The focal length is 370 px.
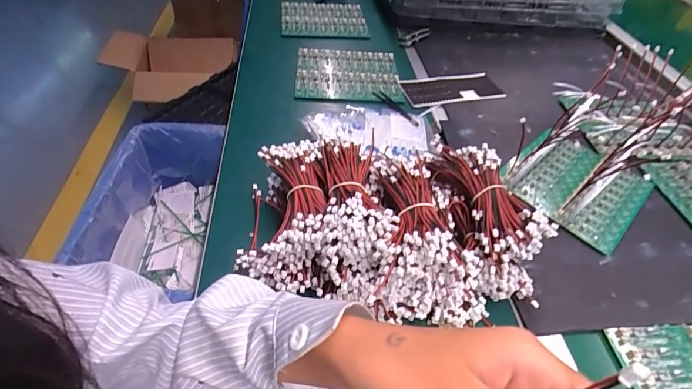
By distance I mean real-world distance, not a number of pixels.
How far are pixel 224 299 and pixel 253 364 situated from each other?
0.07m

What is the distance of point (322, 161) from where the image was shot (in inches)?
17.45

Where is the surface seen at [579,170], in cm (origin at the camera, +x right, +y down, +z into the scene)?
(35.6, -3.6, 56.5)

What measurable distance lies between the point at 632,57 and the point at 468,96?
275 mm

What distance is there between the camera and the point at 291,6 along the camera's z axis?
897 mm

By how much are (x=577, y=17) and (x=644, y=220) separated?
2.017ft

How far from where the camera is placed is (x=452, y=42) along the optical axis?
86.2cm

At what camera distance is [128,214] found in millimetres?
727

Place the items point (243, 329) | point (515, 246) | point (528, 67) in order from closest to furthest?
point (243, 329) < point (515, 246) < point (528, 67)

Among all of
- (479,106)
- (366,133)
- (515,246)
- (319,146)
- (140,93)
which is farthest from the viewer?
(140,93)

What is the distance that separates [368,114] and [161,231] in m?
0.52

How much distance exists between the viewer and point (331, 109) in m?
0.64

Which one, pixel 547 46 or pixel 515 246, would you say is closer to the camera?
pixel 515 246

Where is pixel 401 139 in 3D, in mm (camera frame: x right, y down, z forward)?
(88, -87, 588)

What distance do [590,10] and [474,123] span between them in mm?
527

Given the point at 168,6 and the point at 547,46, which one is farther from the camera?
the point at 168,6

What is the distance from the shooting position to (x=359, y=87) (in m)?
0.69

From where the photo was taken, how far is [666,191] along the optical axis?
1.827 feet

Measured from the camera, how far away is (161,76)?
1457 millimetres

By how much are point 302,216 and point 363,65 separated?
461mm

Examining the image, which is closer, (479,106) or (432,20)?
(479,106)

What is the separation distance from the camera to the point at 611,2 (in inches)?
34.08

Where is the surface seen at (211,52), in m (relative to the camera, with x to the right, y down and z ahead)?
(-0.613, -0.645, 1.686)
